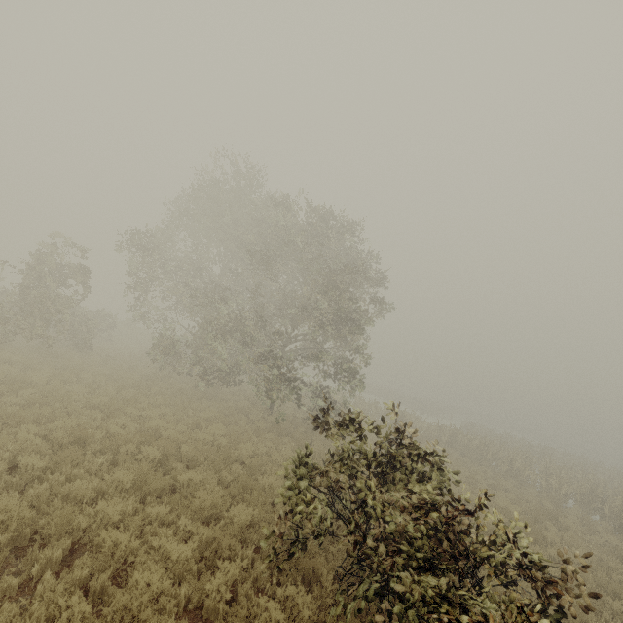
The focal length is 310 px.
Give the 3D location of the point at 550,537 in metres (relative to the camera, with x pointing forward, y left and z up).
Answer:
(11.23, -8.61, -8.16)

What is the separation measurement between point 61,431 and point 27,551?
12.5 feet

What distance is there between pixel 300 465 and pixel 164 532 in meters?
2.97

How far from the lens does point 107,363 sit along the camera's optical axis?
18.7 meters

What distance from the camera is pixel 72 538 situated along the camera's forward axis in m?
5.65

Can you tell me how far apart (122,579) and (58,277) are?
702 inches

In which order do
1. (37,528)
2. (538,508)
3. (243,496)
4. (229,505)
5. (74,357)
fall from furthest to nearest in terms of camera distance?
(74,357)
(538,508)
(243,496)
(229,505)
(37,528)

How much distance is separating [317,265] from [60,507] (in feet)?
39.7

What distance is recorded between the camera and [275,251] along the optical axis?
654 inches

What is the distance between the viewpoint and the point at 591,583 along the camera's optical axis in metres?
8.62

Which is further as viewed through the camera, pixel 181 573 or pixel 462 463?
pixel 462 463

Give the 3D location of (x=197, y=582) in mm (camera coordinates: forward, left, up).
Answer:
(5070, 1862, -4413)

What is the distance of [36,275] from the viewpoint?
16.4 meters

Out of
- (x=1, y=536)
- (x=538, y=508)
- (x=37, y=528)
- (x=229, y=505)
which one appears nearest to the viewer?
(x=1, y=536)

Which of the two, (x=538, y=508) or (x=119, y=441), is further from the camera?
(x=538, y=508)

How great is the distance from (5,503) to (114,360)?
17.3 metres

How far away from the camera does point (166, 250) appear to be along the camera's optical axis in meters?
22.0

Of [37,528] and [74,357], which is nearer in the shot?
[37,528]

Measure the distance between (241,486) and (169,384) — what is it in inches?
414

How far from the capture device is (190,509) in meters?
6.94

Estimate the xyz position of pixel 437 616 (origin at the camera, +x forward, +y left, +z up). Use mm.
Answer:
(3174, -1284, -3109)

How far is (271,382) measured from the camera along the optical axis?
14.6 m
